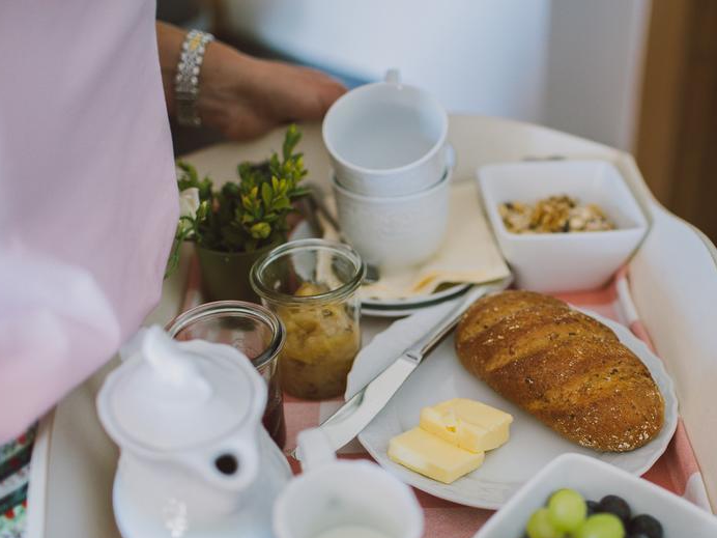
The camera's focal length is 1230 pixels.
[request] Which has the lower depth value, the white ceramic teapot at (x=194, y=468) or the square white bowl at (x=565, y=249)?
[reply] white ceramic teapot
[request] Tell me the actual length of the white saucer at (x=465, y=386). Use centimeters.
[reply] 20.0
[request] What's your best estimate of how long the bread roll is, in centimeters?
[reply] 13.9
